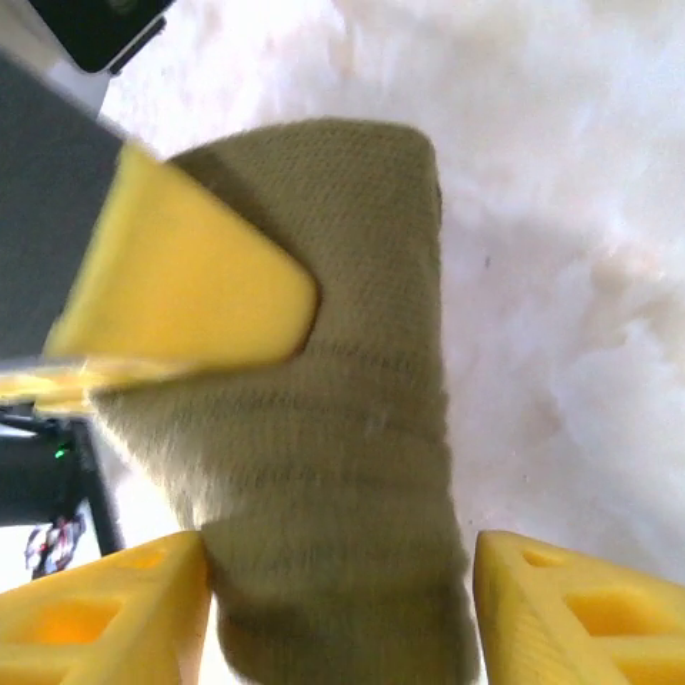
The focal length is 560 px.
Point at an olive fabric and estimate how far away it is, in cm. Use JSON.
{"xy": [304, 464], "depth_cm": 8.6}
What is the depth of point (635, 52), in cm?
14.1
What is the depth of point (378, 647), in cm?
8.4
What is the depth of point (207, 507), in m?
0.089
